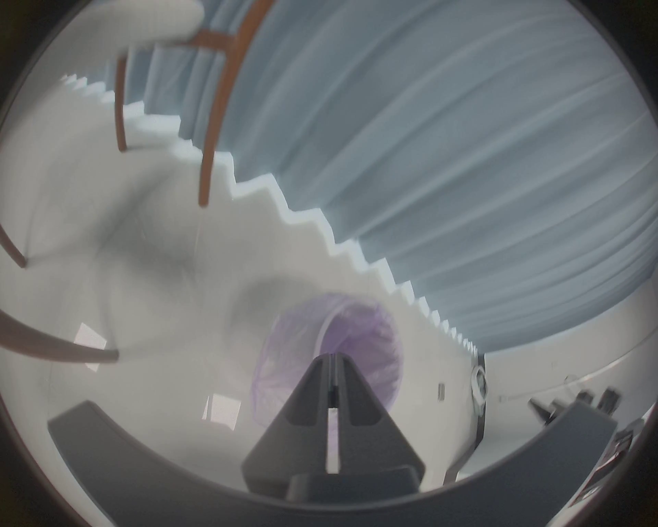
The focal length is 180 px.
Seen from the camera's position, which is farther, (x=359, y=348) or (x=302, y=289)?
(x=302, y=289)

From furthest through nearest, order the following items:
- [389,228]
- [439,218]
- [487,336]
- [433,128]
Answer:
[487,336] → [389,228] → [439,218] → [433,128]

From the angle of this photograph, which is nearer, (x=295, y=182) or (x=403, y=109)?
(x=403, y=109)

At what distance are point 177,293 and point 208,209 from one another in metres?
0.24

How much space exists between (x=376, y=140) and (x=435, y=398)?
125.6cm

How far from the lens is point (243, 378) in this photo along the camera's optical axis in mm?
334

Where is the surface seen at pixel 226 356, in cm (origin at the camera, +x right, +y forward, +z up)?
(-23.0, 33.1, -20.6)

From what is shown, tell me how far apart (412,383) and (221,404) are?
80.9 centimetres

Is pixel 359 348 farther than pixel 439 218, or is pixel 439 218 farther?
pixel 439 218

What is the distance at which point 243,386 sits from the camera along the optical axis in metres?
0.33

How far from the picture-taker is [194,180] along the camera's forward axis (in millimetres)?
403

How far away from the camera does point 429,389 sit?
2.529 feet

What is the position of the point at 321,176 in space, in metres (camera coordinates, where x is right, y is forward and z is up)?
(-0.024, 0.446, 0.234)

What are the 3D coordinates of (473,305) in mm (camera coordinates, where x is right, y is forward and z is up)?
(836, 843, -244)

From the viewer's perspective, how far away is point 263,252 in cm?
48.9

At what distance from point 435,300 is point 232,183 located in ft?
3.60

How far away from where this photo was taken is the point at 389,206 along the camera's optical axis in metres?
0.47

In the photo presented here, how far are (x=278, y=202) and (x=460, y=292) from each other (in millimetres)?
970

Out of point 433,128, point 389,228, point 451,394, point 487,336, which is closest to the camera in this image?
point 433,128

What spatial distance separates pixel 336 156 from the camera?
39.1cm

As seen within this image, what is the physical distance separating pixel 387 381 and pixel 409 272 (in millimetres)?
543

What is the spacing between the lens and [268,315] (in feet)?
1.42

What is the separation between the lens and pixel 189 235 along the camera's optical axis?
14.29 inches
